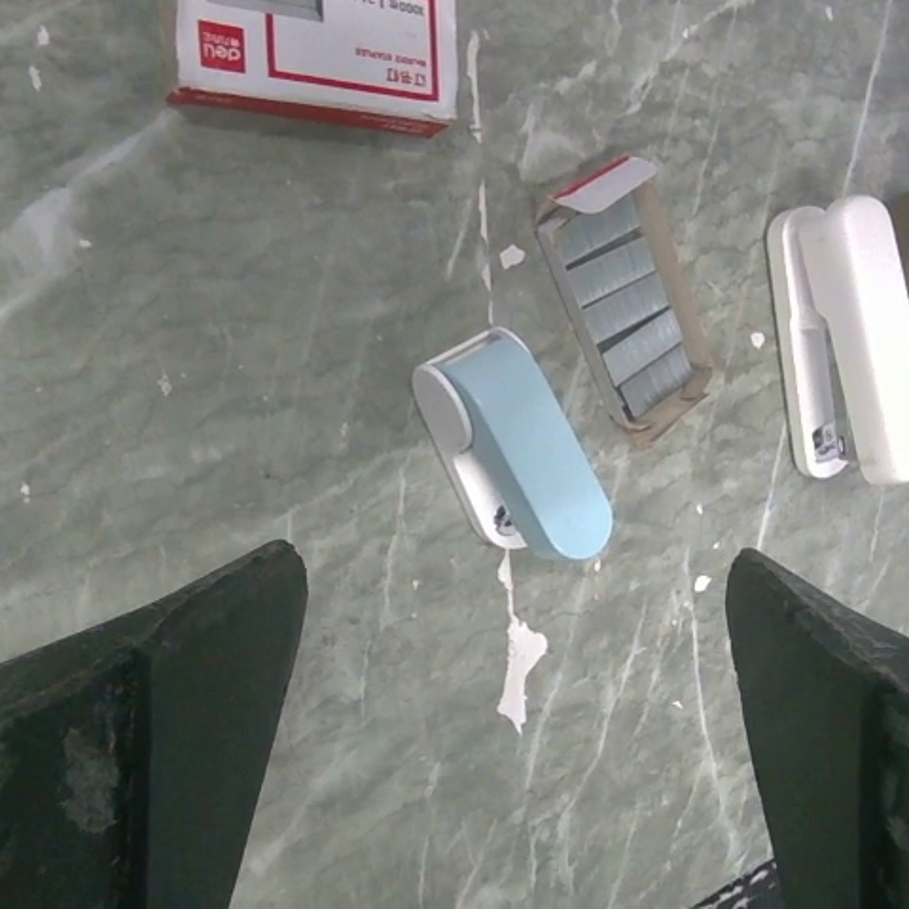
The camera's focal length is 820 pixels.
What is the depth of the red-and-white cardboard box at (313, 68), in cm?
20.1
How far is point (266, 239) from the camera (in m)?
0.207
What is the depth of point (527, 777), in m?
0.272
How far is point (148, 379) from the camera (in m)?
0.195
